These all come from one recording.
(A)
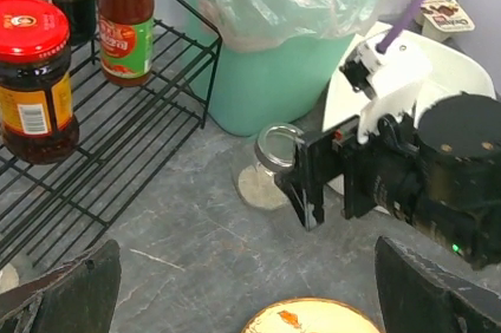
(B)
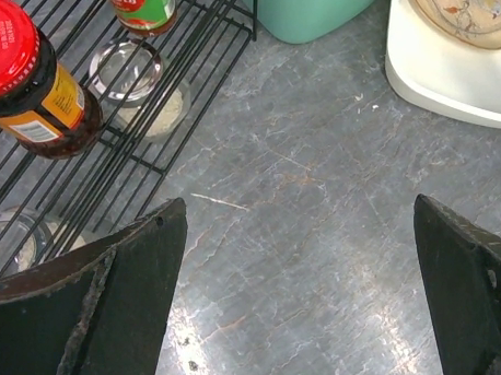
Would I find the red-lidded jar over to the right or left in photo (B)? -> Left
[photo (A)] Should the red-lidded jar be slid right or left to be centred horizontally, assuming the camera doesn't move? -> Right
